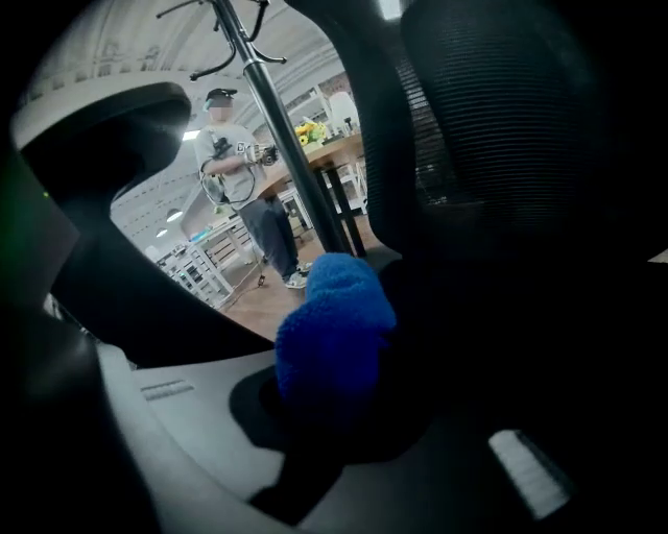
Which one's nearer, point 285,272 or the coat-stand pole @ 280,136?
the coat-stand pole @ 280,136

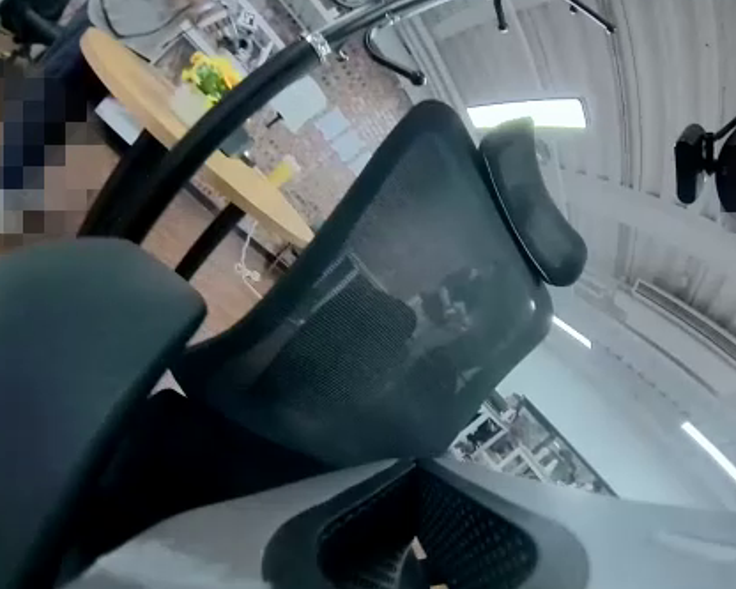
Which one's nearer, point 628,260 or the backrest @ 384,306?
the backrest @ 384,306

